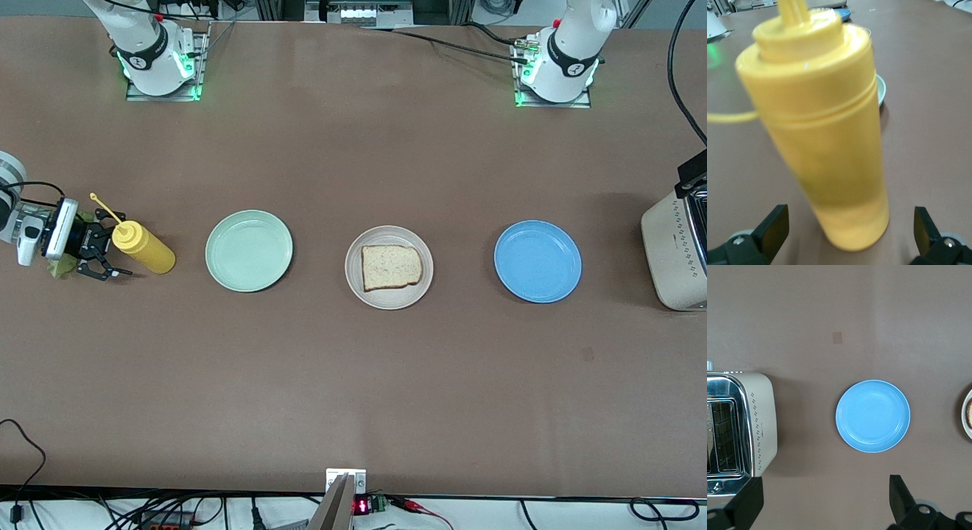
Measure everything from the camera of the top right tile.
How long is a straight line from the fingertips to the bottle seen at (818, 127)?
97mm

